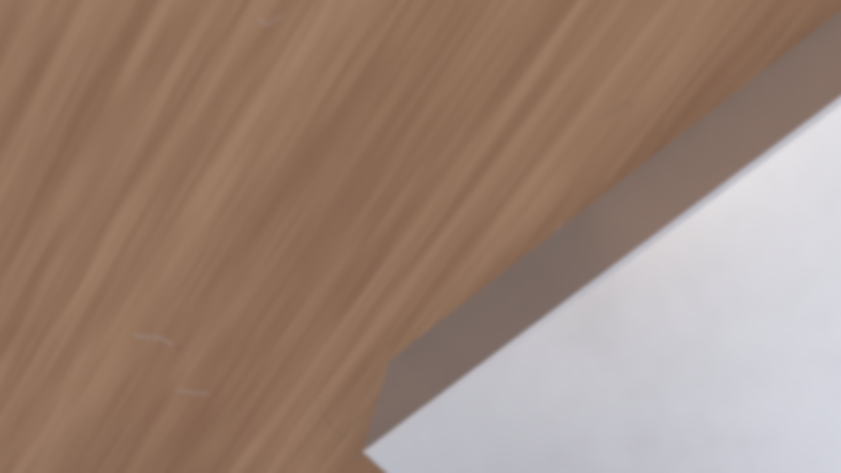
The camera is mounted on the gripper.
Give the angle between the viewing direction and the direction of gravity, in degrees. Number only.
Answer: 21
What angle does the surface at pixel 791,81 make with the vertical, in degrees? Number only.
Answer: 0
